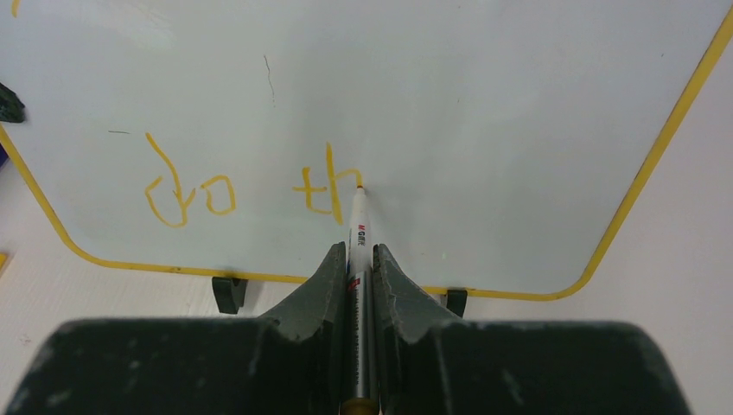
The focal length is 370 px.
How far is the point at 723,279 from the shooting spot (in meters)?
0.292

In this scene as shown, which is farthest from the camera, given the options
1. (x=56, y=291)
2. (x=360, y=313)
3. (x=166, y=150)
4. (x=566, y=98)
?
(x=56, y=291)

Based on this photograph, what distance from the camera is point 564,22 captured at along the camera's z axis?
158mm

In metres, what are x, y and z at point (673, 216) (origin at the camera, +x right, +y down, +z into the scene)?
(0.256, 0.006, 0.307)

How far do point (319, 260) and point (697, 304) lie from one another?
0.957ft

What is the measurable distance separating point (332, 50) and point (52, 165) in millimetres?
187

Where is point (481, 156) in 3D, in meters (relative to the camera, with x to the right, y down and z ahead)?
(0.062, -0.028, 0.199)

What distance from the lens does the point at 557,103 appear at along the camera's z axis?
17.9cm

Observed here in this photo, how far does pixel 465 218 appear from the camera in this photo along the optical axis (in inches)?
8.77

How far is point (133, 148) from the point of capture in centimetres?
21.2

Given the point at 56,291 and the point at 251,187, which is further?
the point at 56,291

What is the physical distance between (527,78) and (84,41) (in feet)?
0.693

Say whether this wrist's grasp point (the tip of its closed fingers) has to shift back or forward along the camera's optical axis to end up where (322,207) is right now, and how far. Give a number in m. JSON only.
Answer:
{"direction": "forward", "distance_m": 0.076}

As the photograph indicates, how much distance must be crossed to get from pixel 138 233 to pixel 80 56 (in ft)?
0.375

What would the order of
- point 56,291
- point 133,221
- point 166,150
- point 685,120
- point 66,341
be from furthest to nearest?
point 685,120 → point 56,291 → point 133,221 → point 166,150 → point 66,341

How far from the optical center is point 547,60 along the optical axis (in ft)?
0.551

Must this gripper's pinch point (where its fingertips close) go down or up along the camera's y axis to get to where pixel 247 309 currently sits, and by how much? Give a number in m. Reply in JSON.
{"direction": "down", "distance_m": 0.058}

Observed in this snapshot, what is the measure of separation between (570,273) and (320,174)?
17.5 cm

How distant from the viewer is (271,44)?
0.172 metres

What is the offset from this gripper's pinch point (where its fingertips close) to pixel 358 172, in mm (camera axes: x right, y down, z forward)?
(-2, -37, 60)

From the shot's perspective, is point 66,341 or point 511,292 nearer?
point 66,341

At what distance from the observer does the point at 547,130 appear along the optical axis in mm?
188

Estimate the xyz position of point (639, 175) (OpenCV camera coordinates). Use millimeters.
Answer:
(148, -18, 199)

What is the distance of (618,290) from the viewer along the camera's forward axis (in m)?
0.287

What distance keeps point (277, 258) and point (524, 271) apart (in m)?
0.164

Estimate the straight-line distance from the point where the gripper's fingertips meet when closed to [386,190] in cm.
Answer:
7.3
